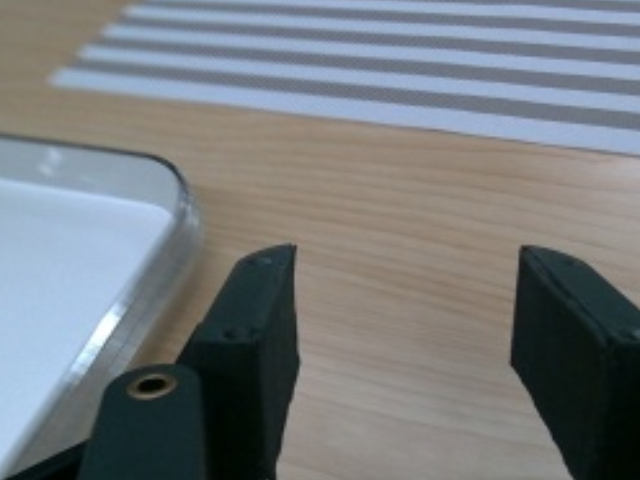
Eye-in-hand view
The range from the camera to the spot at pixel column 243, row 158 is 23.8 centimetres.
In the depth comparison of the spot at pixel column 45, row 409 and the spot at pixel column 365, row 107, the closer one is the spot at pixel column 45, row 409.
The spot at pixel column 243, row 414 has a depth from the camera of 7.5 centimetres.
The spot at pixel column 184, row 125 appears at a camera distance of 26.2 centimetres.
In the real scene, the spot at pixel column 32, row 236 and the spot at pixel column 243, row 158 are separated by 8.6 centimetres, point to point.
Seen from the camera, the spot at pixel column 267, row 107 lies at a depth of 25.9 centimetres.
The camera sees the spot at pixel column 32, row 236 at a depth of 22.2 centimetres.
